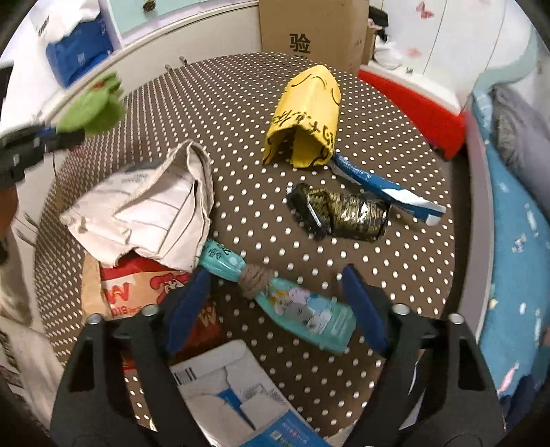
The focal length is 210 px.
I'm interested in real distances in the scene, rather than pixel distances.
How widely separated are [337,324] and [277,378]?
5.2cm

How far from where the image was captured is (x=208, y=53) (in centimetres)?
63.8

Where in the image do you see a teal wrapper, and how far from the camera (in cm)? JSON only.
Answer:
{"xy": [303, 309], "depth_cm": 11.0}

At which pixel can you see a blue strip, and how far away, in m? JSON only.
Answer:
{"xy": [378, 186], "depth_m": 0.132}

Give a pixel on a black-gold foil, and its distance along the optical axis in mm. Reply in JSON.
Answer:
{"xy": [344, 213], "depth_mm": 129}

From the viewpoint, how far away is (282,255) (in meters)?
0.141

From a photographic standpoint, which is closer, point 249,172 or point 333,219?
point 333,219

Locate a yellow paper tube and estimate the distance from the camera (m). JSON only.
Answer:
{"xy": [306, 120], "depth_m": 0.129}

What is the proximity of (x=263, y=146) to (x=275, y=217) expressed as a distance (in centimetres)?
7.4

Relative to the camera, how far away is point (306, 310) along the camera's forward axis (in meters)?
0.110

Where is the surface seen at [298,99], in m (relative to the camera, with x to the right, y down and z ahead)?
(0.016, -0.084, 0.143)

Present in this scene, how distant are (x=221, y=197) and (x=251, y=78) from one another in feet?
0.677

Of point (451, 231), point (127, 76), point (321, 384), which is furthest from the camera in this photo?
point (127, 76)

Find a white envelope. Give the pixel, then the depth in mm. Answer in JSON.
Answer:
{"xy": [223, 382], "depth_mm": 88}

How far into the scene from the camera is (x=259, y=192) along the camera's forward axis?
0.544ft

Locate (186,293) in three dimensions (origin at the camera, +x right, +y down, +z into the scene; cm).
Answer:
(-4.1, 3.7, 8.6)

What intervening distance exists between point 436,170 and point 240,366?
0.788 ft

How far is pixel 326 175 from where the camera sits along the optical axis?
0.561ft

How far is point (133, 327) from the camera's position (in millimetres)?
60

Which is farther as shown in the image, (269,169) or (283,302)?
(269,169)

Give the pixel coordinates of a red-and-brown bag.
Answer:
(131,292)

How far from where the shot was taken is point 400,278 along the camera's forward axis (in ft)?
0.417

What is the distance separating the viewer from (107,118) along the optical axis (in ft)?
0.337
